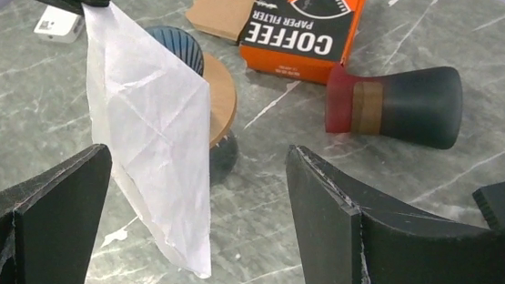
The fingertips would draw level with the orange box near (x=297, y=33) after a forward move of 12.3 in.
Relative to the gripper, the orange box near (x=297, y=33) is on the right.
